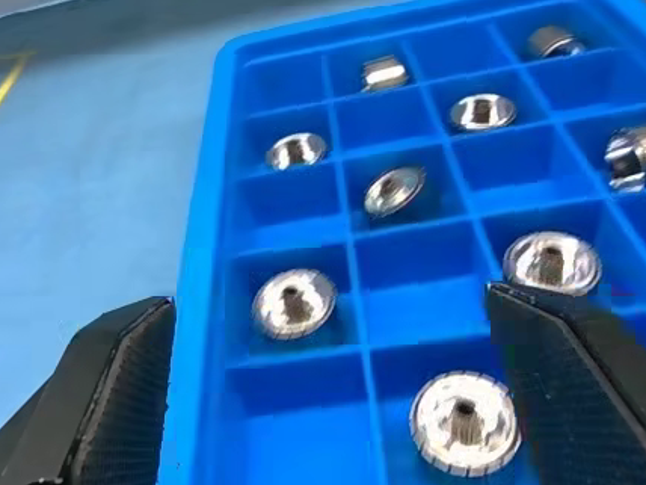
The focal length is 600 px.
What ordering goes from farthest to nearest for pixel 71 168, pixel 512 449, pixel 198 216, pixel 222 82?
pixel 71 168
pixel 222 82
pixel 198 216
pixel 512 449

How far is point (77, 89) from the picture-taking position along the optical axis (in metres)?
0.455

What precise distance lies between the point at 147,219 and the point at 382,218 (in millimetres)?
140

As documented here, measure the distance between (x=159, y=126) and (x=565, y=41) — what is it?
252 mm

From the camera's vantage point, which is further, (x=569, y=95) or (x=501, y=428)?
(x=569, y=95)

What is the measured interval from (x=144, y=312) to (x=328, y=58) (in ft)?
0.919

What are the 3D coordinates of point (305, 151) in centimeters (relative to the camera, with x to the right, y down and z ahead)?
(-0.9, -4.6, 30.2)

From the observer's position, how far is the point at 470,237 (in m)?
0.240

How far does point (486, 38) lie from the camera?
34.3cm

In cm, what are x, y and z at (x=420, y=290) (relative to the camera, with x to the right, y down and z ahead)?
(4.0, 2.0, 25.3)

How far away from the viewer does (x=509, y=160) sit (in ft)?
0.925

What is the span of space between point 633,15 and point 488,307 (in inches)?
10.01

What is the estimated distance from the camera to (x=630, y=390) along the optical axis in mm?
72

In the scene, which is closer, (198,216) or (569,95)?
(198,216)

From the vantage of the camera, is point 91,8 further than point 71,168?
Yes

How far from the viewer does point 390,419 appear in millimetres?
209

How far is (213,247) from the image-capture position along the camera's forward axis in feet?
0.713

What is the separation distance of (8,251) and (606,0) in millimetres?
350

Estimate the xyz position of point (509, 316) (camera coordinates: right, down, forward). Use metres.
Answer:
(0.031, 0.012, 0.101)

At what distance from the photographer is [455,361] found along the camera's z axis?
20.1cm

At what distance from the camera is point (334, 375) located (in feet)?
0.677

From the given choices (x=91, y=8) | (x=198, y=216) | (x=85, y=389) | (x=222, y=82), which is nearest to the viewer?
(x=85, y=389)

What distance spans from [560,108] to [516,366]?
0.849ft
